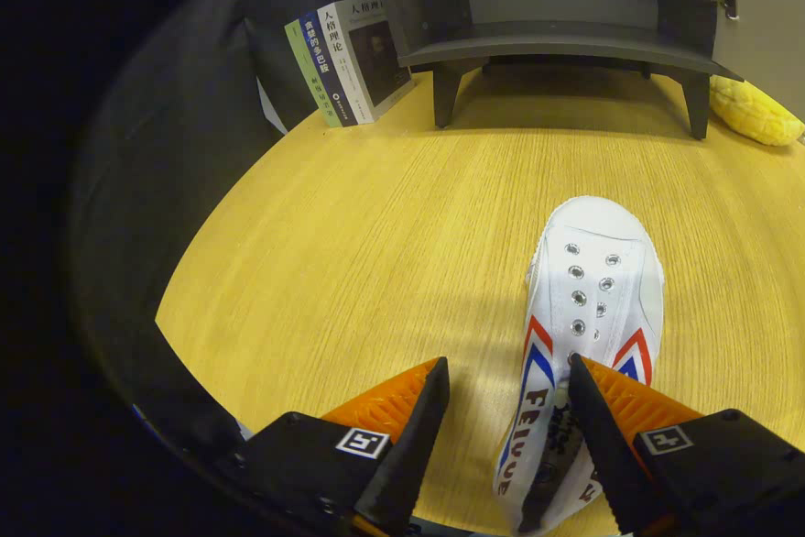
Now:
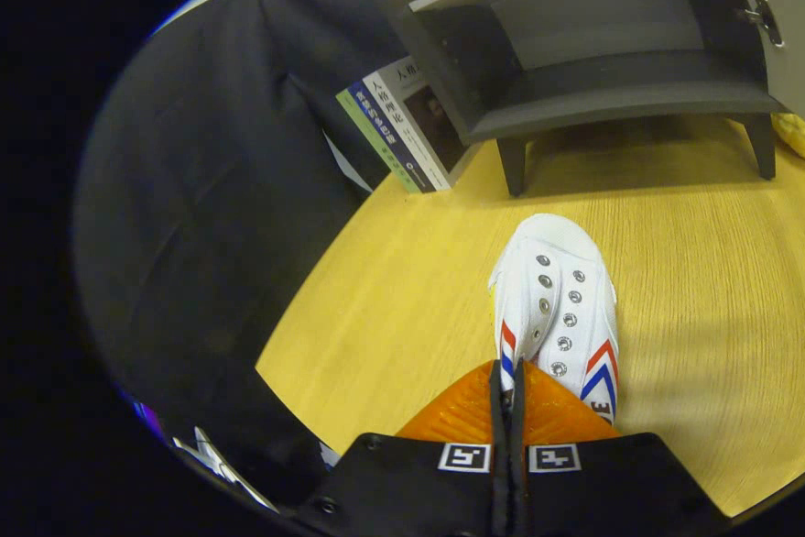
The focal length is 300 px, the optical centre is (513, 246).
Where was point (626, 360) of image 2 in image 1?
hidden
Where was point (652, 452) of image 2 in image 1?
on the gripper
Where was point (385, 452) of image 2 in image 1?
on the gripper
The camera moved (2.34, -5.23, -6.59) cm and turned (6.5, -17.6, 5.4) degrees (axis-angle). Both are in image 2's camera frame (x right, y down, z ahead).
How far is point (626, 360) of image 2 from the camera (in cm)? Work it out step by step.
In image 1: hidden, so can't triangulate
Depth by eye ≈ 18.9 cm
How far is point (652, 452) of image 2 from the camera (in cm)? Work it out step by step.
In image 1: it moves with the camera, so can't triangulate
Depth by eye ≈ 5.7 cm
